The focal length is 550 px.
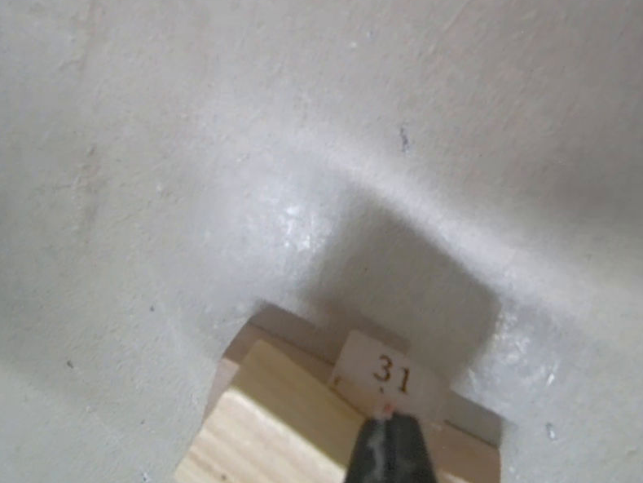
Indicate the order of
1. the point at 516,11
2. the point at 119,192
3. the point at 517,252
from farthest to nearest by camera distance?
the point at 119,192 > the point at 517,252 > the point at 516,11

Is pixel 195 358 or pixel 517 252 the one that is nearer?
pixel 517 252

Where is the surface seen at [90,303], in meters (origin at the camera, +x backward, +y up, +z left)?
(-0.177, -0.015, 0.066)

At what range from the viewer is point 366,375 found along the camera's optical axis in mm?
129

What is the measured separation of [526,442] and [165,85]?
126 mm

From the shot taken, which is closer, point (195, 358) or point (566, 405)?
point (566, 405)

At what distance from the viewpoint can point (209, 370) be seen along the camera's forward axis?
17.2cm

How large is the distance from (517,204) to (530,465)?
2.73 inches

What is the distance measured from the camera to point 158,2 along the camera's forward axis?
0.425 feet

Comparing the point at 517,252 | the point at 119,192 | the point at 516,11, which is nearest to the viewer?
the point at 516,11

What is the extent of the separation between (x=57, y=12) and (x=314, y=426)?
4.36 inches

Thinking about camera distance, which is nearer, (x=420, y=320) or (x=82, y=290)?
(x=420, y=320)

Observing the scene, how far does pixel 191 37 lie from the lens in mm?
131

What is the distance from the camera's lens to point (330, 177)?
134 mm

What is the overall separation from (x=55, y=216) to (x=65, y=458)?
84 millimetres

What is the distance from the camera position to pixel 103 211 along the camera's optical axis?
16.1 centimetres

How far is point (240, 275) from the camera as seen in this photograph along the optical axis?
15.5cm

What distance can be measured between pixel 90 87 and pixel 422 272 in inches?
3.75

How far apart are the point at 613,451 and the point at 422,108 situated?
9.5 cm

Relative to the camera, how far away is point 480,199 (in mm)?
125

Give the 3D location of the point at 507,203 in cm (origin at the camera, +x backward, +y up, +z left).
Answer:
(-12.3, 0.8, -4.3)

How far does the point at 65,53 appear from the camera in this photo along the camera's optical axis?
0.144 metres

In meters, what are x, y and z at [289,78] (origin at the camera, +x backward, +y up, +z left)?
(-0.127, 0.036, 0.007)
